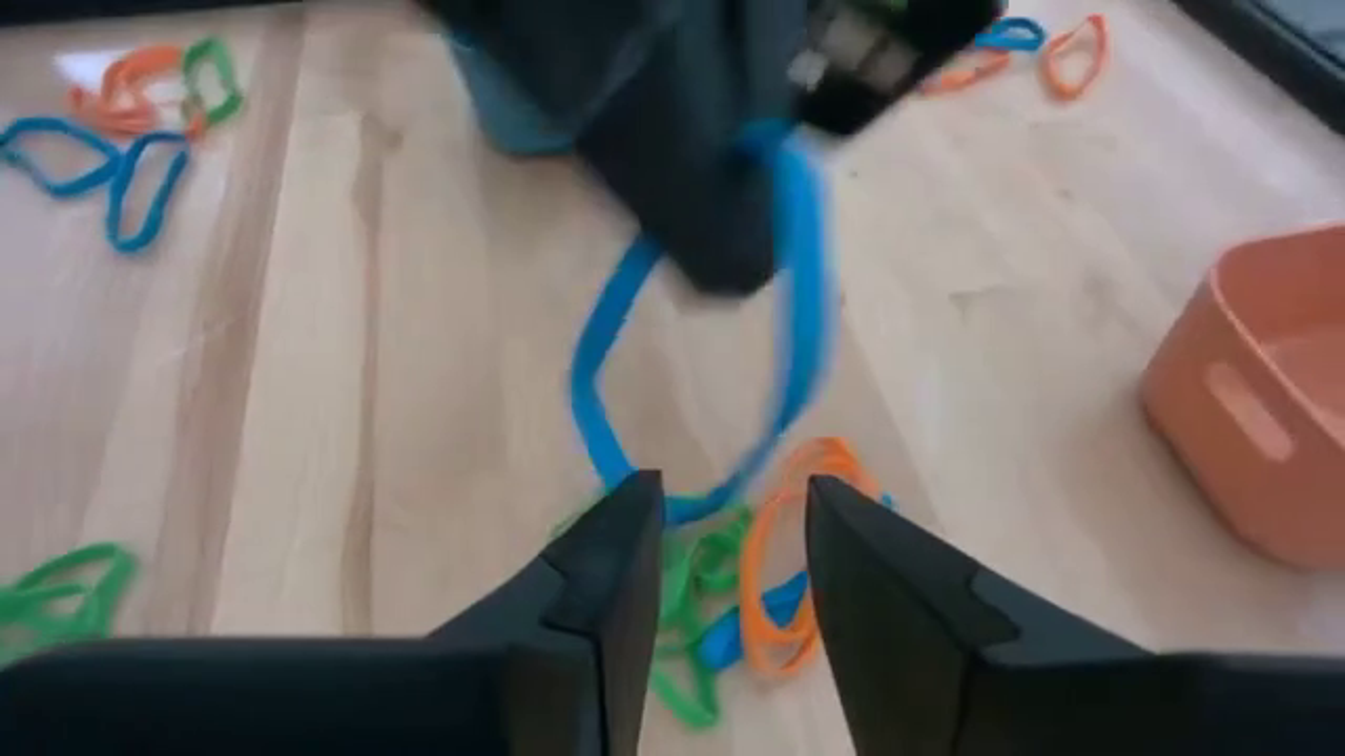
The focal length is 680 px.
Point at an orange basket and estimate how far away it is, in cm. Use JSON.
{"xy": [1245, 376], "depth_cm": 20.4}
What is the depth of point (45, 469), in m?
0.23
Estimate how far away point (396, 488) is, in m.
0.23
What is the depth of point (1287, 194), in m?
0.33
